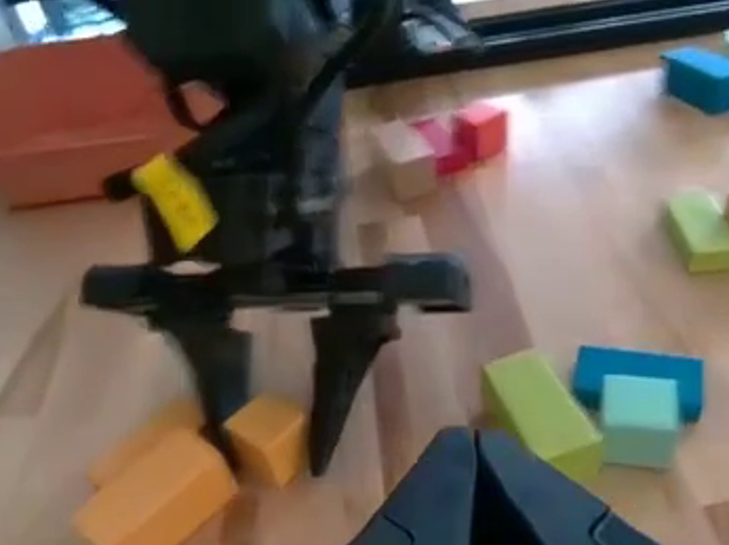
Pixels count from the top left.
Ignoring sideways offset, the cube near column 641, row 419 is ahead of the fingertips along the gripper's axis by 15.9 centimetres.
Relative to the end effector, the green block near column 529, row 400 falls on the right.
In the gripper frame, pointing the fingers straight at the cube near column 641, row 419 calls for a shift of 8.4 centimetres right and 7.6 centimetres down.
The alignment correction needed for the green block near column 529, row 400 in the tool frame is 3.9 centimetres right and 7.4 centimetres down.
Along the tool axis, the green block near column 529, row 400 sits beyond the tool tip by 17.2 centimetres.
